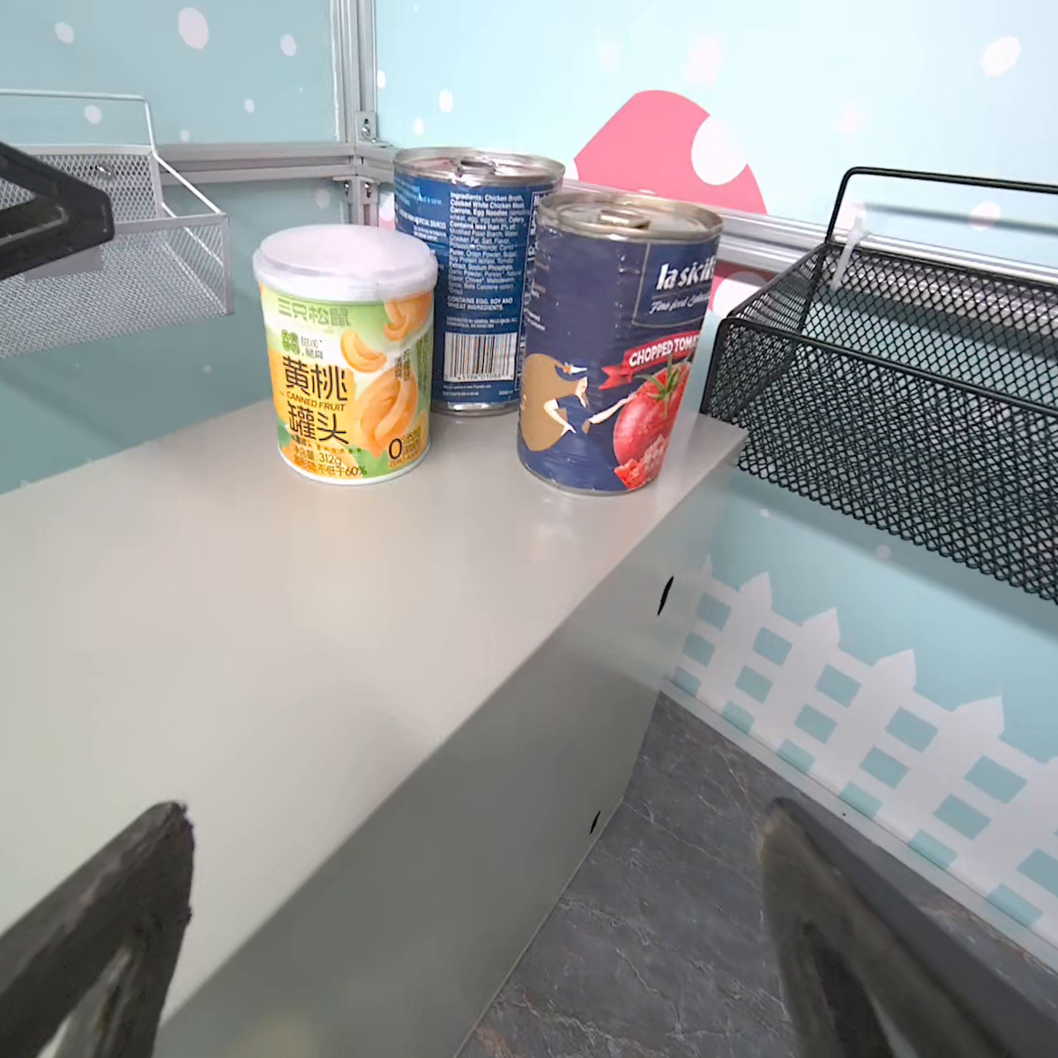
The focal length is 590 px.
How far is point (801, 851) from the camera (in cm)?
8.2
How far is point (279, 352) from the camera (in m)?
0.25
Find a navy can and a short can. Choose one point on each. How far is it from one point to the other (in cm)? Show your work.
Navy can: at (626, 251), depth ≈ 21.6 cm
Short can: at (344, 277), depth ≈ 22.5 cm
Difference in the image plane ≈ 10.5 cm
Depth difference = 22.5 - 21.6 = 0.9 cm
Straight-line distance = √(difference in the image plane² + depth difference²) = √(10.5² + 0.9²) = 10.5 cm
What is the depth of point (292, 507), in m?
0.25
